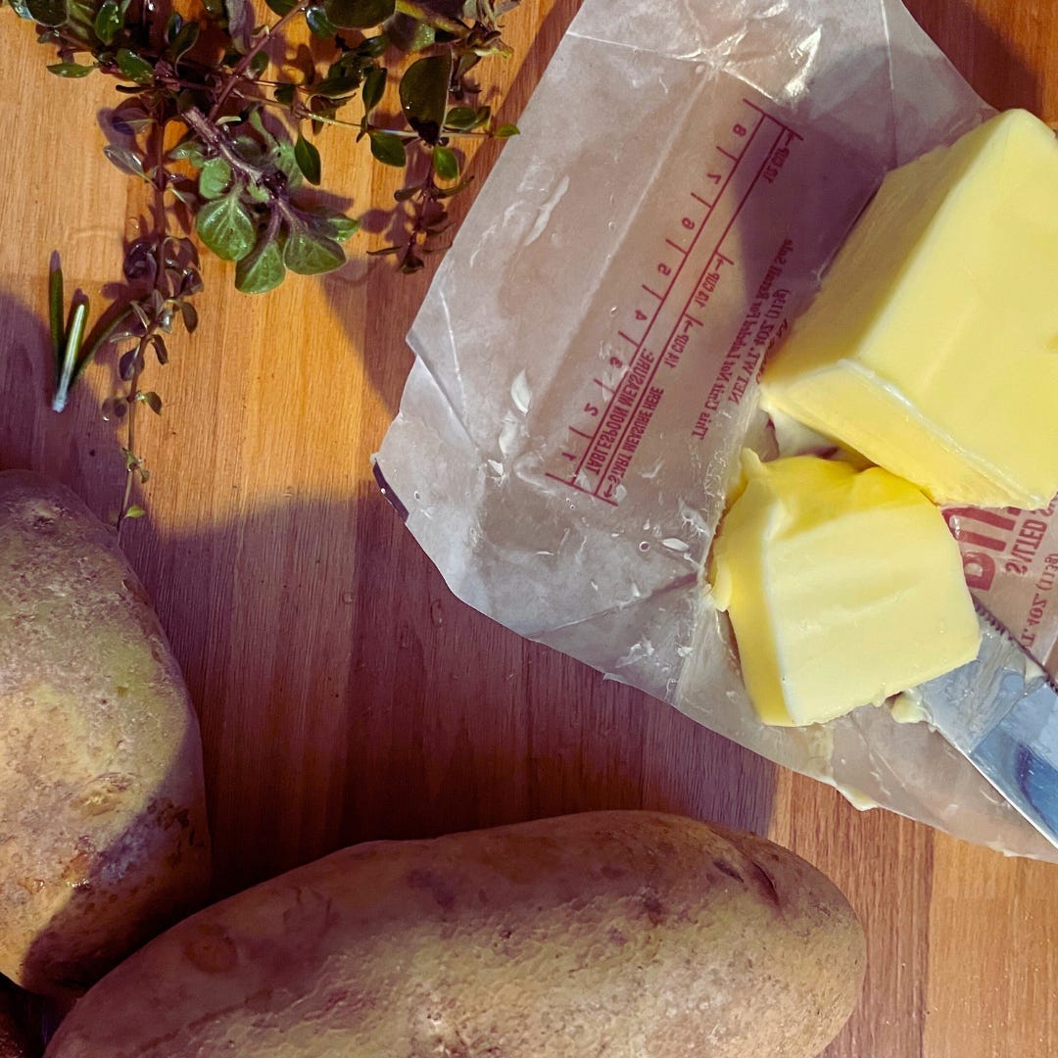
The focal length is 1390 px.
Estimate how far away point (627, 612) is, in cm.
27.1
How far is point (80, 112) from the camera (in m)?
0.254
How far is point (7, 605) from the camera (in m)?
0.226
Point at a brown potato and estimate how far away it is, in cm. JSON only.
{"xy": [504, 951], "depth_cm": 22.8}
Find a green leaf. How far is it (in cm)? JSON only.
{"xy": [56, 308], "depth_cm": 25.1}
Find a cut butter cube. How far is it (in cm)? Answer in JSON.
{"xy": [837, 589], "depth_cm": 26.0}
